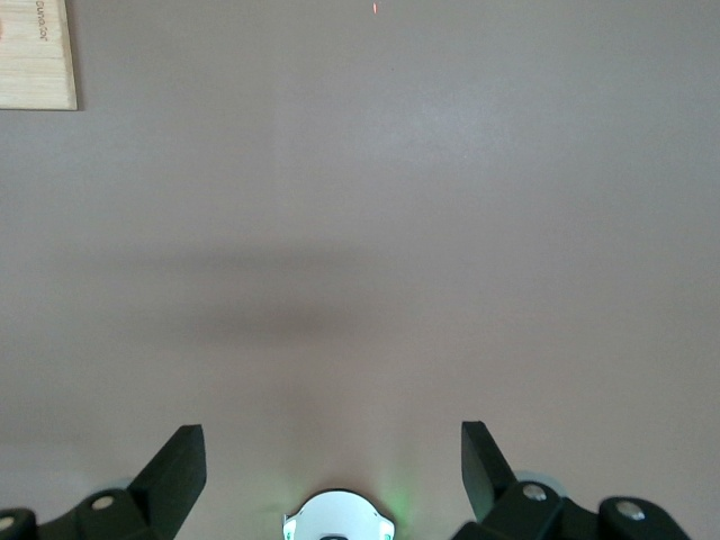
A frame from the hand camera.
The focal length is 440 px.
what depth is the spot at pixel <689, 92> at
Round it.
about 0.59 m
Could you estimate how far the spot at pixel <663, 172> is from the camera? Round it.
about 0.61 m
how far away is the spot at pixel <504, 24> from the camera in this shot
Round it.
about 0.58 m
At what distance from the camera does the spot at pixel <446, 21> appear? Round it.
about 0.58 m
Less than 0.4 m from the camera: is that where the spot at pixel <127, 42> is? (Y/N)
N
How far away from the viewer does the spot at pixel <676, 234> sit? Round it.
about 0.63 m
Can you tell how far the spot at pixel <354, 91> is from the camera? Round it.
about 0.60 m
